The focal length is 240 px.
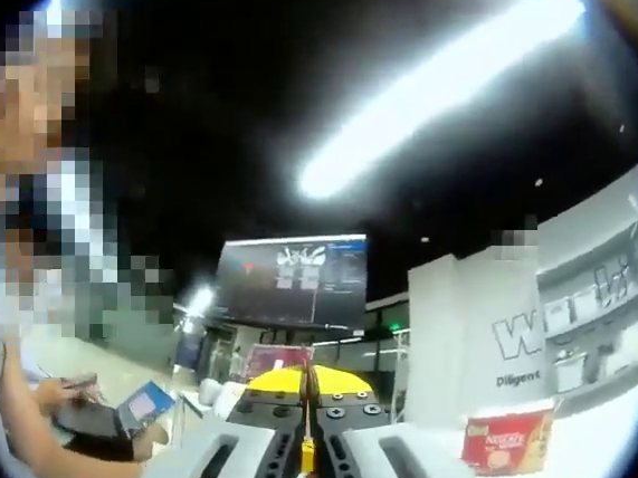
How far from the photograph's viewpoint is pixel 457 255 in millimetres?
2705

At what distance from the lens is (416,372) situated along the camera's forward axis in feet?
7.503

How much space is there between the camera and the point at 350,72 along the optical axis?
1.345 m

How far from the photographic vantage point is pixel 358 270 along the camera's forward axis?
76.5 cm

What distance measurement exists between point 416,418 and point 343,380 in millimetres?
2899

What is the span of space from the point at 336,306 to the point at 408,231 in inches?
84.34

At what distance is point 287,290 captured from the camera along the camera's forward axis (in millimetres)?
790

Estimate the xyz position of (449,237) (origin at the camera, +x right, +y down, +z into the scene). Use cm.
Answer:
(156.2, -4.0, 252.0)

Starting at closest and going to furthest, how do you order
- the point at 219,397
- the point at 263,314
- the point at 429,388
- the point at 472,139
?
1. the point at 219,397
2. the point at 263,314
3. the point at 472,139
4. the point at 429,388

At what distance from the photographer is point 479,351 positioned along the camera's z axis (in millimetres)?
1980

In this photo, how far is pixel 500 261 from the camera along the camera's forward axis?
7.399 ft

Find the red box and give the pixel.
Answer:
[507, 441]

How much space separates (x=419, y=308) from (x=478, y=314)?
79.1 cm

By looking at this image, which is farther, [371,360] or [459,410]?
[371,360]

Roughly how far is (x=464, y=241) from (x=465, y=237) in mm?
78

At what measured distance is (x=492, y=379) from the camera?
1.687 metres

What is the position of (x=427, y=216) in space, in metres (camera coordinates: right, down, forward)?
(1.172, -0.259, 2.364)

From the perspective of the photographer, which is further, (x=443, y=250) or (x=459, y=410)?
(x=443, y=250)

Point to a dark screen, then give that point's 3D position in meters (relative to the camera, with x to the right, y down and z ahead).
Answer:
(291,277), at (-0.097, 0.135, 0.815)
